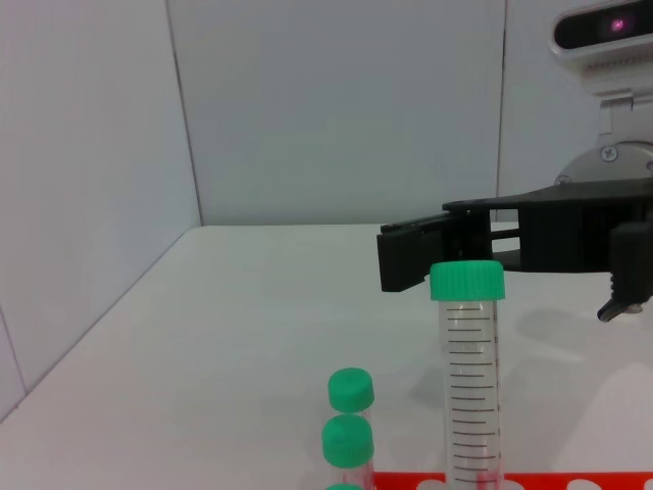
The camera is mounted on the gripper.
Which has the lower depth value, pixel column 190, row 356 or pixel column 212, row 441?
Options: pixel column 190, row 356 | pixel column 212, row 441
pixel column 212, row 441
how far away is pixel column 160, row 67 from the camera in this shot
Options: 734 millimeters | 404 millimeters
734 millimeters
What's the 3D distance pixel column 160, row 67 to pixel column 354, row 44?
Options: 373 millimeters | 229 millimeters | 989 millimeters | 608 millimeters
229 millimeters
